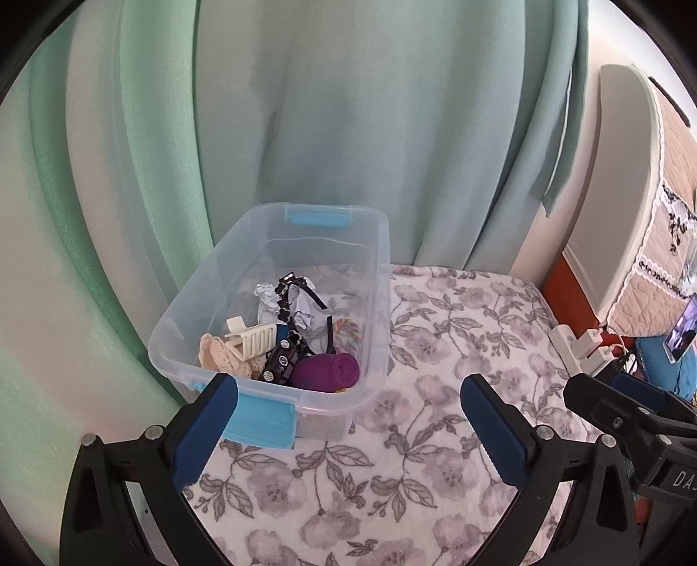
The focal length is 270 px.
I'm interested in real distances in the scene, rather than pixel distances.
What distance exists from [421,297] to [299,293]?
0.22m

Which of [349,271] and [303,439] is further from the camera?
[349,271]

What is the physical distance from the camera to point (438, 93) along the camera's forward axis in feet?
0.92

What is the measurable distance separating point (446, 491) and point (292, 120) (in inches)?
19.88

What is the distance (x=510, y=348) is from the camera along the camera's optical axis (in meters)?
0.38

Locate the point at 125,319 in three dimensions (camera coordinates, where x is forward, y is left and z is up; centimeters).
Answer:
(24.0, 26.7, -2.5)

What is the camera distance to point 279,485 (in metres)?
0.24

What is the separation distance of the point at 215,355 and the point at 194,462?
0.19 metres

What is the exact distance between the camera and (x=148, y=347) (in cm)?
18.2

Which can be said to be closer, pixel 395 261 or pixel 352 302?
pixel 352 302

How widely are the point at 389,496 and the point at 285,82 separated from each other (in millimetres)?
524

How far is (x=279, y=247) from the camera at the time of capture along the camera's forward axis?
417mm

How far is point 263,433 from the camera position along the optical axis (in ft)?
0.56

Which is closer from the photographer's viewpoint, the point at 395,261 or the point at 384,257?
the point at 384,257

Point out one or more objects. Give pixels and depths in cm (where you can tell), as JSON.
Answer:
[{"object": "green curtain", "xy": [348, 109], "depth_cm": 28.2}, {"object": "purple bottle", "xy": [324, 370], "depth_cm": 23.9}, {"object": "clear plastic bin", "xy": [374, 278]}, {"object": "floral blanket", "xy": [458, 348], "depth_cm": 38.3}, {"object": "black toy car", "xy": [281, 363], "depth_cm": 24.8}, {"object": "black flowered headband", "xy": [284, 313], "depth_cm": 28.4}]

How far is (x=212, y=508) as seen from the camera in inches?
8.01

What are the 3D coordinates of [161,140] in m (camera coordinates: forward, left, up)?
(0.240, 0.242, 0.207)

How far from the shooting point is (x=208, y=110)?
0.26 m
